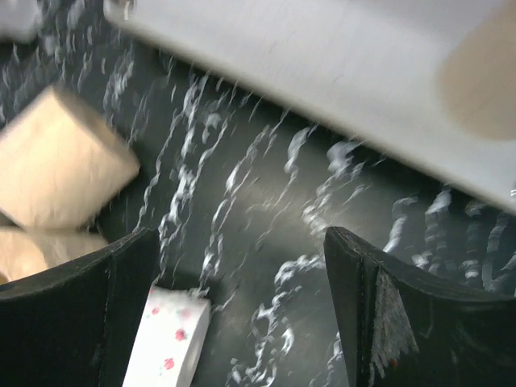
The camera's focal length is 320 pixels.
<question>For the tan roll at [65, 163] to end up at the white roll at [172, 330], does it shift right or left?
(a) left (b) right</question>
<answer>b</answer>
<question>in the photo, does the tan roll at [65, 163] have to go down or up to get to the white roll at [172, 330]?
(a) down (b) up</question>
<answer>a</answer>
